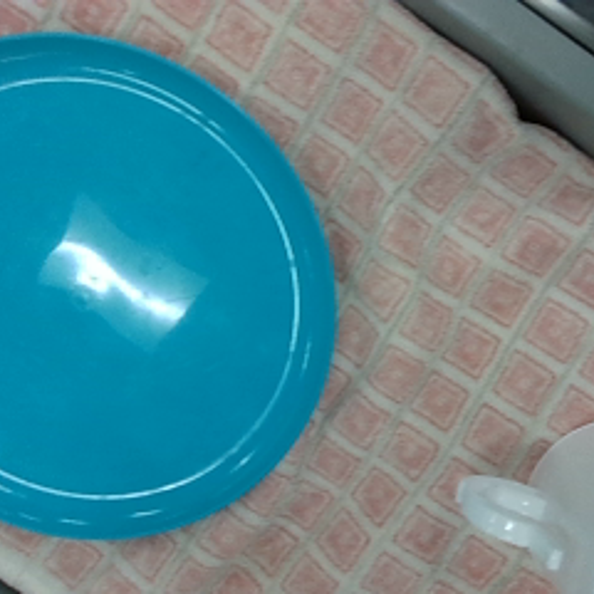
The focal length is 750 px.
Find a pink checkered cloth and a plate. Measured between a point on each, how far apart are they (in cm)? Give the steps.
Pink checkered cloth: pixel (525, 303), depth ≈ 27.0 cm
Plate: pixel (149, 298), depth ≈ 26.8 cm
Difference across the image ≈ 13.4 cm
Depth difference = 27.0 - 26.8 = 0.2 cm
Distance = √(difference across the image² + depth difference²) = √(13.4² + 0.2²) = 13.4 cm
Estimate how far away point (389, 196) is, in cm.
25.7
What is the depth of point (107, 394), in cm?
27.3
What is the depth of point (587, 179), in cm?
26.7
